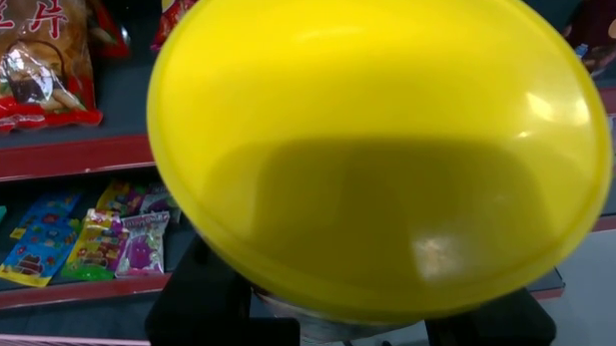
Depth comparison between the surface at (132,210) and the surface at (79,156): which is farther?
surface at (132,210)

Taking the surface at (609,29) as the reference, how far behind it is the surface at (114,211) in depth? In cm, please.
37.0

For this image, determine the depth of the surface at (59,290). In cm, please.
66.7

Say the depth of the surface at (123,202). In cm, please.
78.2

